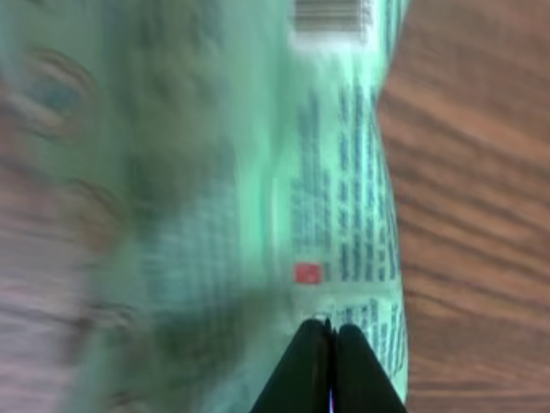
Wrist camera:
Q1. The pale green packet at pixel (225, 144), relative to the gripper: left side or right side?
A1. Going by the photo, left.

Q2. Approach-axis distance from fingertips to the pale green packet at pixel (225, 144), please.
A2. 31 millimeters forward.

